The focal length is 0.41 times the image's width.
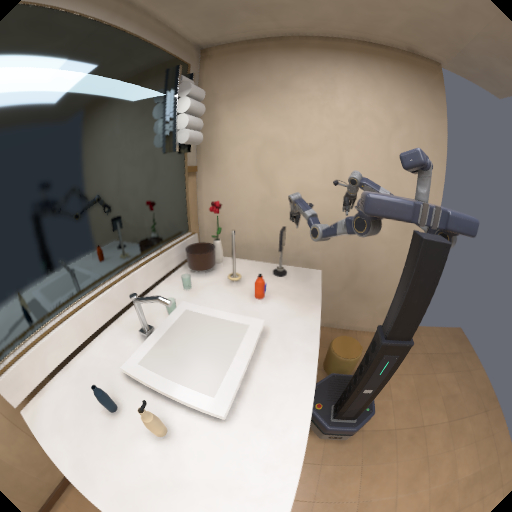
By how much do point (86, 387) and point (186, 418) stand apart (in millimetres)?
500

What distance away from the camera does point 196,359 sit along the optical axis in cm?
79.3

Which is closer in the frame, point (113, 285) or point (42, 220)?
point (42, 220)

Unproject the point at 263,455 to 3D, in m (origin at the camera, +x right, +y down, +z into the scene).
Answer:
(0.025, 0.654, 0.465)

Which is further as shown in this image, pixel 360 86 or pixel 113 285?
pixel 360 86

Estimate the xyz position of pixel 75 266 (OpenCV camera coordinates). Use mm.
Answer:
(-949, 55, 813)

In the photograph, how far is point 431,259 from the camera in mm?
530

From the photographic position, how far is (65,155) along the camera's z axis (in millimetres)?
629

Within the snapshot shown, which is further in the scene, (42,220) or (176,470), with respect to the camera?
(42,220)

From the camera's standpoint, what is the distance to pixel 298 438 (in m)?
0.520

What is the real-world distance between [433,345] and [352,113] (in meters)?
2.632

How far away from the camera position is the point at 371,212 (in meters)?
0.616

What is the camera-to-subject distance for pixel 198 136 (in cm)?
144.4

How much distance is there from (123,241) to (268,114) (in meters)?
1.530

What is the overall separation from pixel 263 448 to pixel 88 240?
1.250 metres

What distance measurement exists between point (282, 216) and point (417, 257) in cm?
140.0

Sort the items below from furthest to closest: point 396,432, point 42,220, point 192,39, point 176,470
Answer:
1. point 192,39
2. point 396,432
3. point 42,220
4. point 176,470

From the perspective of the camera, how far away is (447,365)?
54.47 inches

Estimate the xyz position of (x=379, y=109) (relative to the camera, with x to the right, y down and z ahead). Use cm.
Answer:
(103.6, -122.9, 123.6)

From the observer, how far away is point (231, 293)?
136.4 centimetres

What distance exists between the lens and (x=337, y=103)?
52.35 inches

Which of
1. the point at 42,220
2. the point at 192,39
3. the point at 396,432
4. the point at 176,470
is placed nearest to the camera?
the point at 176,470

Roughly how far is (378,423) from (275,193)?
216.7 cm
